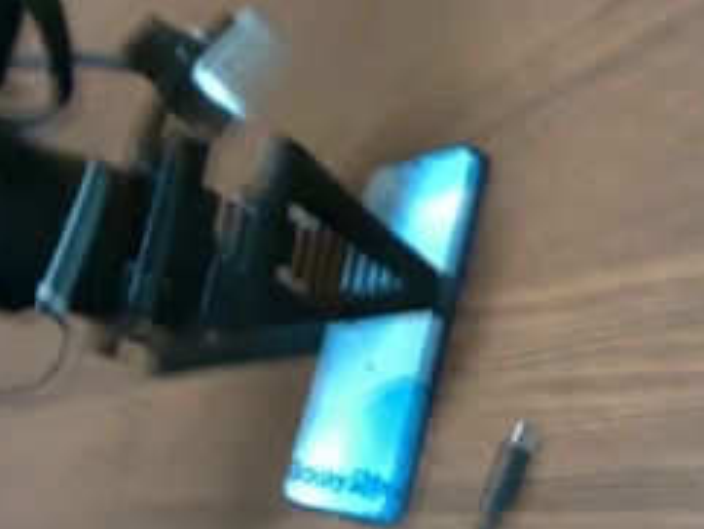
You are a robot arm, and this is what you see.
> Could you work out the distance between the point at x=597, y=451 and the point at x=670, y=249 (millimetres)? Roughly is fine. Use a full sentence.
The point at x=597, y=451 and the point at x=670, y=249 sit about 70 millimeters from each other.
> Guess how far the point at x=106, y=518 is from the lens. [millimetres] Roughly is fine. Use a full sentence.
The camera sees the point at x=106, y=518 at a depth of 545 millimeters.
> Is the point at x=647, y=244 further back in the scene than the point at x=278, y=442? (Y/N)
N.
